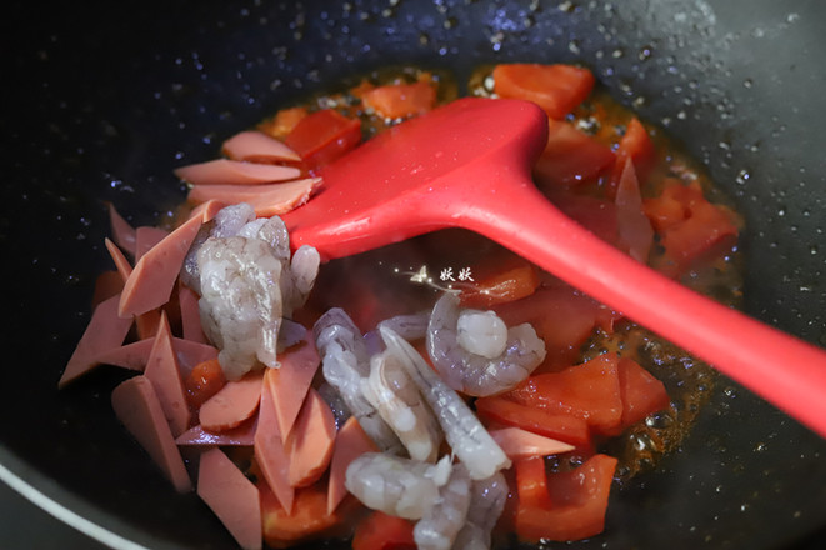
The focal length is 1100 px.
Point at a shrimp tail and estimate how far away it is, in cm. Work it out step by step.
Position in the image: (450, 413)
Edges: (384, 326), (495, 471)
Size in pixels = sqrt((495 - 384)^2 + (471 - 326)^2) = 183 px
True size: about 5.0 cm
Depth = focal length * true size / size in pixels = 1100 * 5.0 / 183 = 30.1 cm
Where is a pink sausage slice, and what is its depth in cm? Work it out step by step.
Position in the image: (273, 450)
Edges: (266, 369), (288, 513)
Size in pixels = sqrt((288 - 266)^2 + (513 - 369)^2) = 146 px
True size: about 4.0 cm
Depth = focal length * true size / size in pixels = 1100 * 4.0 / 146 = 30.1 cm
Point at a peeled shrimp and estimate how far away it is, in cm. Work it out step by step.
Position in the image: (249, 286)
Edges: (240, 376), (251, 209)
Size in pixels = sqrt((251 - 240)^2 + (376 - 209)^2) = 167 px
True size: about 4.9 cm
Depth = focal length * true size / size in pixels = 1100 * 4.9 / 167 = 32.3 cm
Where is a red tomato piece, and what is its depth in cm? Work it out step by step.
Position in the image: (577, 393)
Edges: (501, 394), (621, 396)
Size in pixels = sqrt((621 - 501)^2 + (396 - 394)^2) = 120 px
True size: about 3.5 cm
Depth = focal length * true size / size in pixels = 1100 * 3.5 / 120 = 32.1 cm
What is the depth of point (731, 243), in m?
0.366
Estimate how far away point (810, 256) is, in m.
0.356
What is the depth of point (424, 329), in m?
0.336
